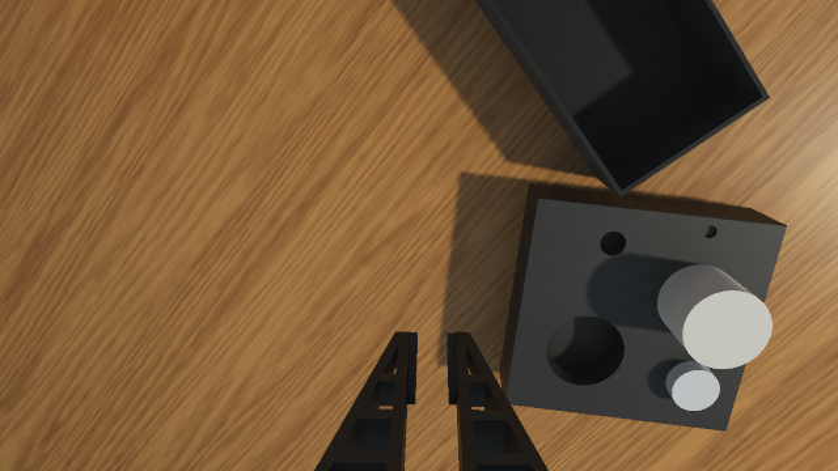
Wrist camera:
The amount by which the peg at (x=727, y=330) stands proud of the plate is 5 cm.
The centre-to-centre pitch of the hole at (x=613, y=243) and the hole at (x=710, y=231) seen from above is 6 cm.
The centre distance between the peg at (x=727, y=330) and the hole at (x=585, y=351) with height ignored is 8 cm.
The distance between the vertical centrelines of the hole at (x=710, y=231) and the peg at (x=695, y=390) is 11 cm.
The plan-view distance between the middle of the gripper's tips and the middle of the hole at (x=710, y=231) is 18 cm.
